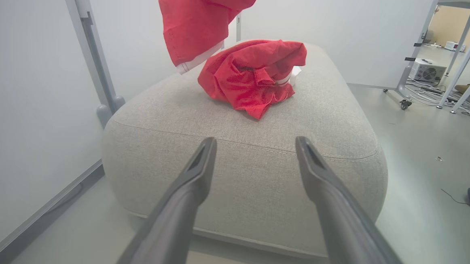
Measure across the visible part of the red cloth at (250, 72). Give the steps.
True span ~ 13.3 cm
Edge pixels: (235, 109), (265, 40)
Span in pixels = sqrt((265 - 235)**2 + (109 - 40)**2) = 75 px
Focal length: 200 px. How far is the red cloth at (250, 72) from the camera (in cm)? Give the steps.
Distance = focal length * true span / span in pixels = 200 * 13.3 / 75 = 35.5 cm
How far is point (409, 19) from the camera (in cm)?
122.5
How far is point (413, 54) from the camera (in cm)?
132.0
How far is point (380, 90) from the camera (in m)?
1.612
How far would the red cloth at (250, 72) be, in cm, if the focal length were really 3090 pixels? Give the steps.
Distance = focal length * true span / span in pixels = 3090 * 13.3 / 75 = 548.0 cm
